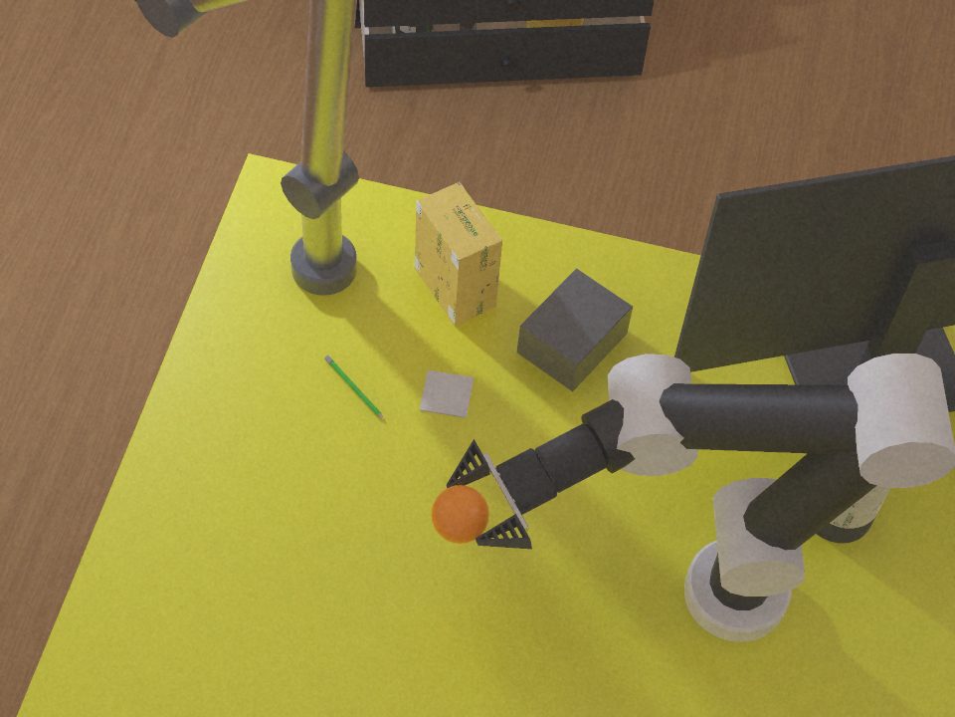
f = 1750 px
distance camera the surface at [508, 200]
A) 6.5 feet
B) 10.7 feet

B) 10.7 feet

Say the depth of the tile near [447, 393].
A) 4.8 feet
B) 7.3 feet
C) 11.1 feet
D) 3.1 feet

B) 7.3 feet

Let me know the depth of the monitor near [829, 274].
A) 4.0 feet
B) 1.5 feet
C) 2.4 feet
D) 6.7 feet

D) 6.7 feet

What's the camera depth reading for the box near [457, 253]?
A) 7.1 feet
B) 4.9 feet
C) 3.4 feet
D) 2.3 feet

A) 7.1 feet

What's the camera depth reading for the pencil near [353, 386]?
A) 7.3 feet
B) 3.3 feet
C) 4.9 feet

A) 7.3 feet

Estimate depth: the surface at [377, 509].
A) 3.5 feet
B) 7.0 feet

B) 7.0 feet

